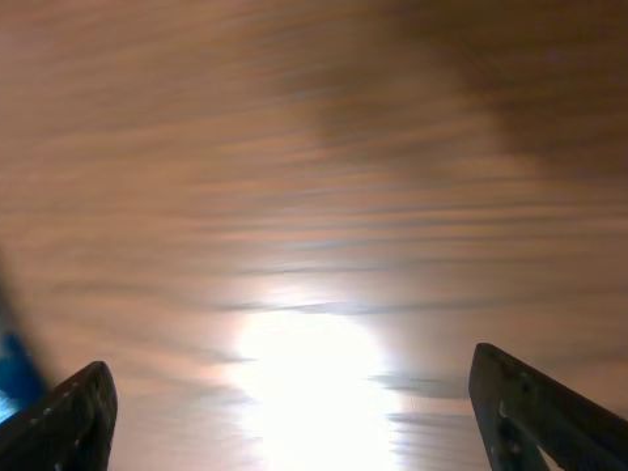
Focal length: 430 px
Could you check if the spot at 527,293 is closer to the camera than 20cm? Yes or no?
Yes.
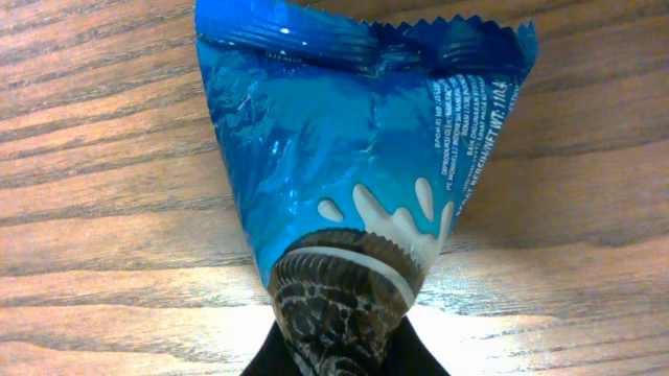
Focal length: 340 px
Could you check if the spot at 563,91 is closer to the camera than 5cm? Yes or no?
No.
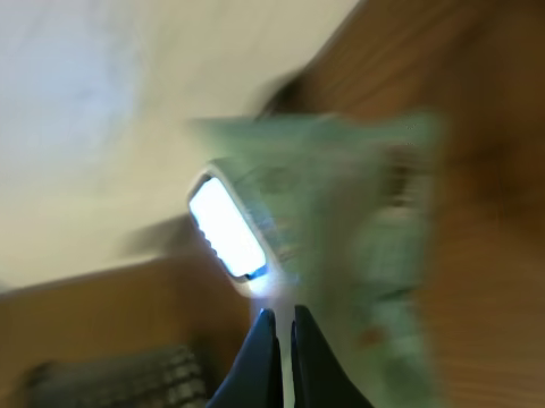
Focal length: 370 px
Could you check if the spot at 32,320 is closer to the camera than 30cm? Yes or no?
No.
